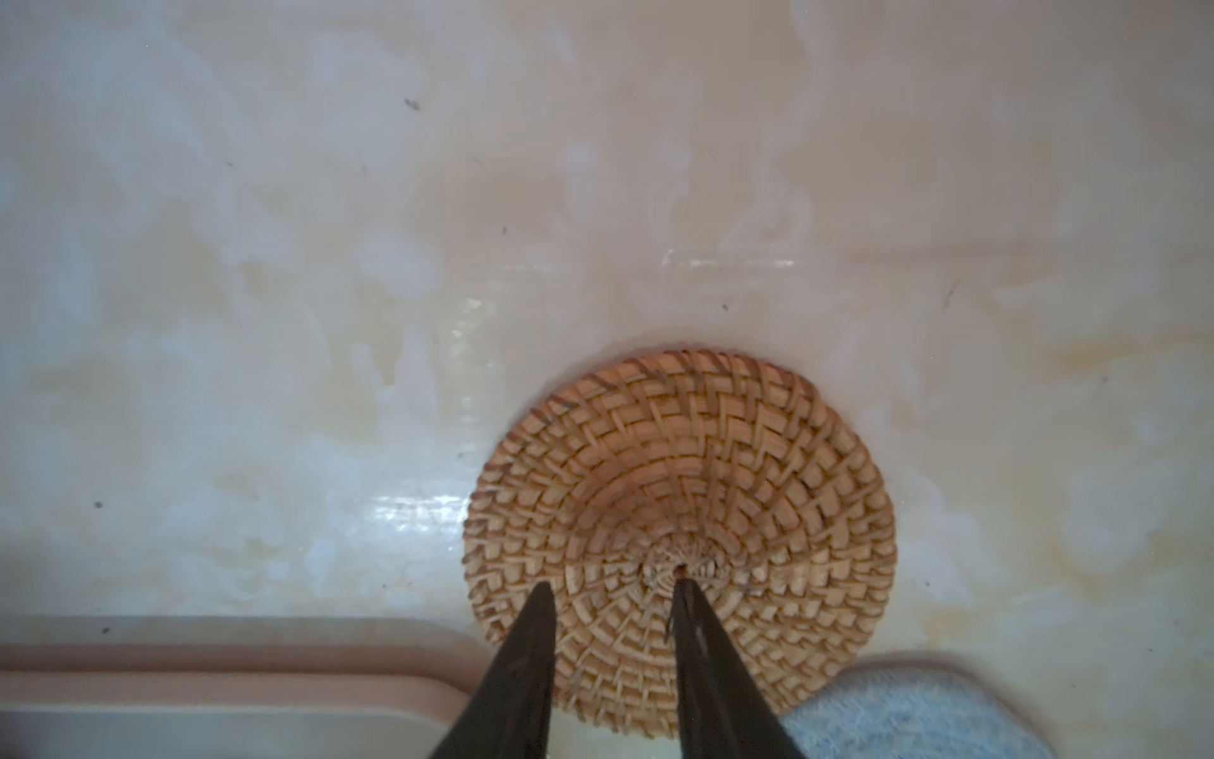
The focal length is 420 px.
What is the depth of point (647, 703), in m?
0.121
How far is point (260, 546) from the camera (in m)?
0.116
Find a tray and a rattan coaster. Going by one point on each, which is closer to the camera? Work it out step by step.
Tray: at (196, 663), depth ≈ 12.6 cm
Rattan coaster: at (683, 460), depth ≈ 10.1 cm
Depths: 10.1 < 12.6
Closer to the camera: rattan coaster
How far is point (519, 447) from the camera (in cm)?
10.2
